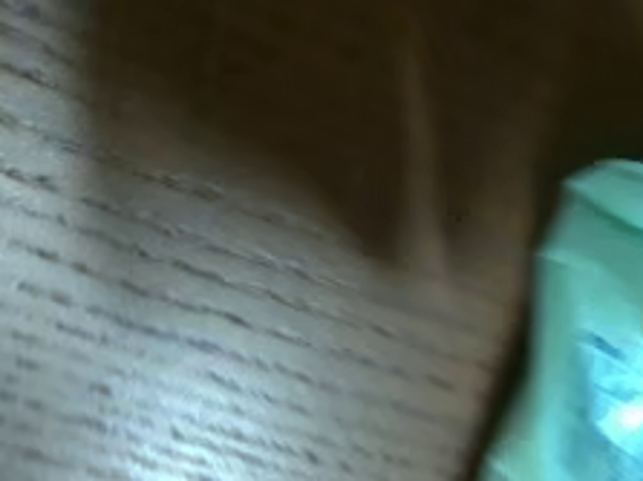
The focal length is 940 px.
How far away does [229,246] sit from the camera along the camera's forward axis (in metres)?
0.117

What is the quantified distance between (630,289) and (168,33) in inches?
2.35

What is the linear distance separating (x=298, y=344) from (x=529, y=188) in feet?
0.117

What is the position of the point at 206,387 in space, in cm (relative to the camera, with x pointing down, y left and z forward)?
(1.9, 1.4, 12.4)

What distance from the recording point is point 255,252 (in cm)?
11.7

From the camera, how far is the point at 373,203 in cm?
11.6

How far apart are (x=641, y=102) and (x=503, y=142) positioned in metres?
0.018

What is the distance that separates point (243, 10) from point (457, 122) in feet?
0.093

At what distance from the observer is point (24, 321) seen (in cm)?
11.9

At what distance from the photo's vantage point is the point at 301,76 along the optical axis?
10.9 cm

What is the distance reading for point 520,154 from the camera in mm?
115

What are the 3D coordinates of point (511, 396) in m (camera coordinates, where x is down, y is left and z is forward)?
(0.021, -0.027, 0.128)

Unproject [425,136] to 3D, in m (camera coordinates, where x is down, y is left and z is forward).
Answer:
(-0.013, -0.013, 0.113)

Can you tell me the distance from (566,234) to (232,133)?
0.136ft

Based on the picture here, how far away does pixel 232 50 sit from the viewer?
10.8 cm

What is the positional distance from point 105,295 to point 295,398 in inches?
1.10

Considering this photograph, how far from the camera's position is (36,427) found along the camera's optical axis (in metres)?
0.124

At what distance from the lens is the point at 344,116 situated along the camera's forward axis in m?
0.111
